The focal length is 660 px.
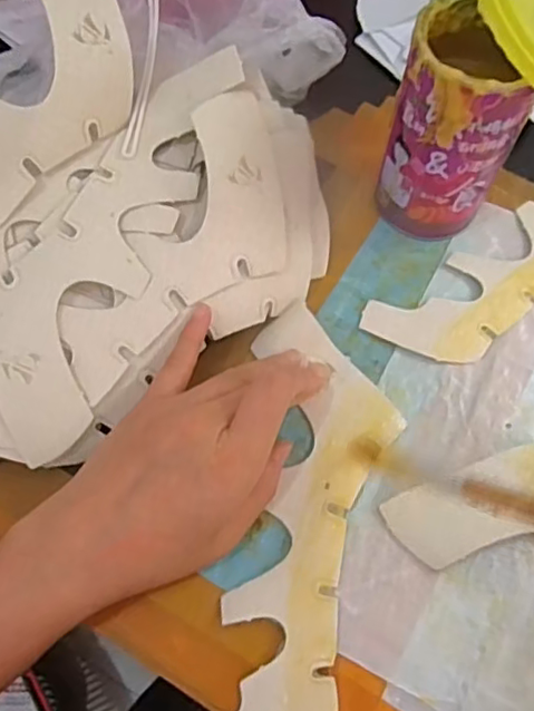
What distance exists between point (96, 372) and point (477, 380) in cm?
20.2

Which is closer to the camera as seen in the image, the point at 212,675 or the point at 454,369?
the point at 212,675

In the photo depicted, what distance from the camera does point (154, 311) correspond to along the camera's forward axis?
33.9 centimetres

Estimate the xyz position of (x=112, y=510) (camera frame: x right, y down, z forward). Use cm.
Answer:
(-6.7, 6.7, 28.3)

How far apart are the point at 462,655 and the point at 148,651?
14.4cm

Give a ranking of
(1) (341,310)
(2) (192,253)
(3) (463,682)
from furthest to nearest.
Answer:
(1) (341,310), (2) (192,253), (3) (463,682)

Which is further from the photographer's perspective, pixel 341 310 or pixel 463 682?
pixel 341 310

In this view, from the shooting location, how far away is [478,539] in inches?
12.52

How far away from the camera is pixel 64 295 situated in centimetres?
33.3

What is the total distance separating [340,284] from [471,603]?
0.181 m

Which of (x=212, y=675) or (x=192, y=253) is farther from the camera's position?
(x=192, y=253)

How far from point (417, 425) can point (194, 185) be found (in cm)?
17.4

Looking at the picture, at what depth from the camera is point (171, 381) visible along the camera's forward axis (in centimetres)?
32.4

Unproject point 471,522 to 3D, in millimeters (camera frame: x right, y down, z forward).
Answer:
(98, 80, 321)

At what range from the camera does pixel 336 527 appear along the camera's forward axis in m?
0.326

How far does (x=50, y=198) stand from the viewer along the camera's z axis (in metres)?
0.344

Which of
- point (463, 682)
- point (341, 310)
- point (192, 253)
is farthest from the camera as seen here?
point (341, 310)

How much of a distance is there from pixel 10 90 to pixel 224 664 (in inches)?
12.31

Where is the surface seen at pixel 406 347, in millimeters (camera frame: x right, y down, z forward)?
(77, -5, 369)

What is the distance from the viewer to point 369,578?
31.9cm

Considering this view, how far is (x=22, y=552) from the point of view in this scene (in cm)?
28.1

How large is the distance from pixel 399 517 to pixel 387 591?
35 millimetres

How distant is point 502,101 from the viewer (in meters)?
0.299
